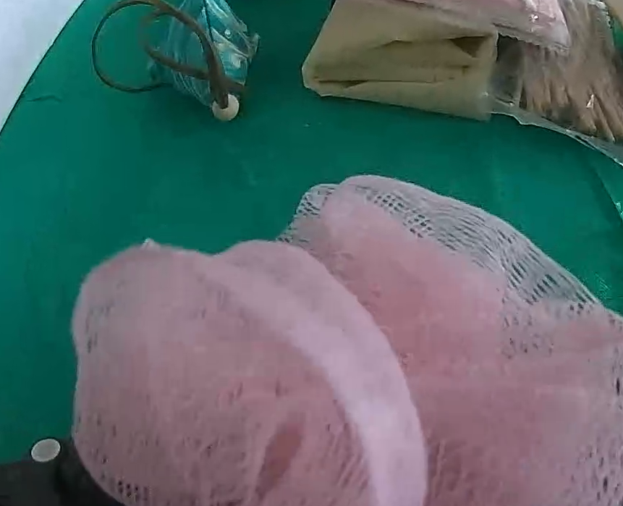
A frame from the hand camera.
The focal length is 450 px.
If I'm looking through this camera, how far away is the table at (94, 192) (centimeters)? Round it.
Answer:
The camera is 15 centimeters from the table at (94, 192).
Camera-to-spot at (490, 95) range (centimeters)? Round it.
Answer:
That's 14 centimeters.
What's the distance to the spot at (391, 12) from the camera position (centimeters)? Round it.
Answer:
That's 13 centimeters.
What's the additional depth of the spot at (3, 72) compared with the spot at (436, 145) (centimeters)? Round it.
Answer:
4 centimeters, approximately.
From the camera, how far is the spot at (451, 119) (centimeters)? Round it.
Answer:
Its depth is about 15 centimeters.
